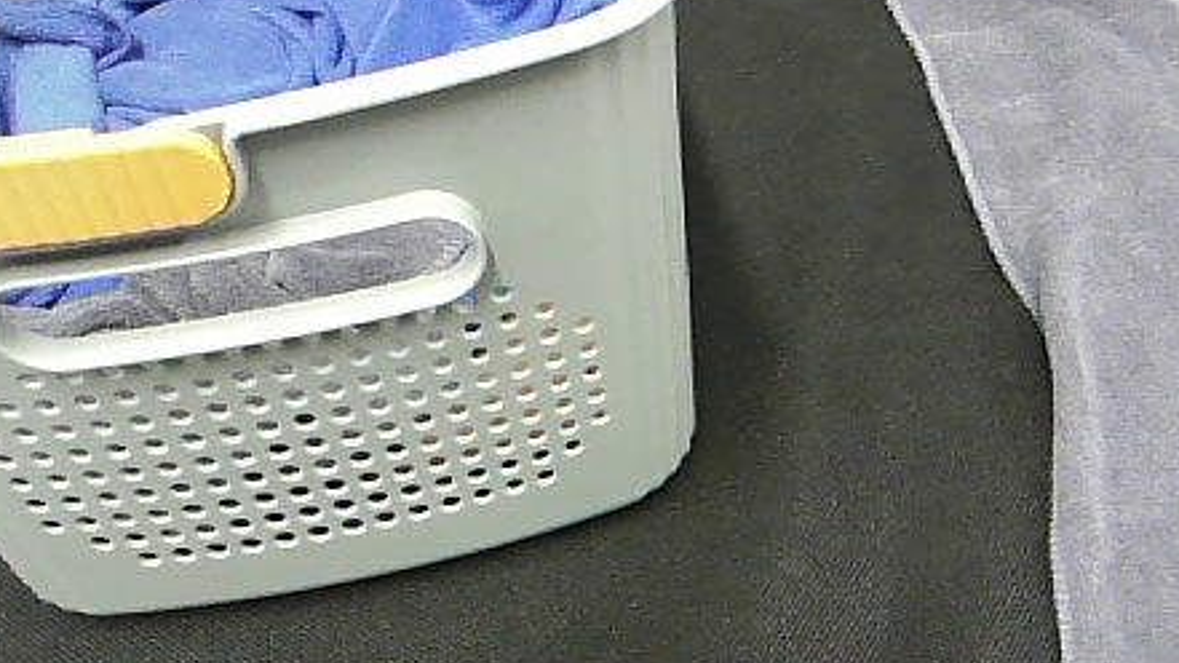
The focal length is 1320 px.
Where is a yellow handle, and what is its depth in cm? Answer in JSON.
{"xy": [36, 188], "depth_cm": 29.0}
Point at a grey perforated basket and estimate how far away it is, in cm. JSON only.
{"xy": [501, 396], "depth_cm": 38.7}
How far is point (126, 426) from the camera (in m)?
0.359
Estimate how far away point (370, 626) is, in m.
0.425
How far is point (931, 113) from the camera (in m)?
0.582
